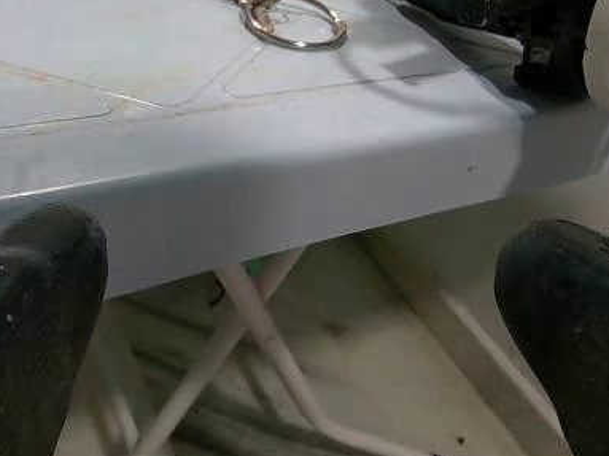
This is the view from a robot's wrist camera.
[INFO] sensor-to-spot at (164, 78) distance: 209 millimeters.
[INFO] distant one of the spot at (261, 119), the spot at (538, 453): The spot at (538, 453).
[INFO] greater camera distance (the spot at (223, 452), the spot at (108, 204)): The spot at (223, 452).
[INFO] the spot at (473, 385) distance from the spot at (223, 452): 416 millimeters.
[INFO] the spot at (473, 385) camera range: 1063 millimeters.
[INFO] the spot at (232, 172) distance to camera: 187 millimeters.
[INFO] distance between the spot at (232, 172) and the spot at (261, 119): 25 millimeters.
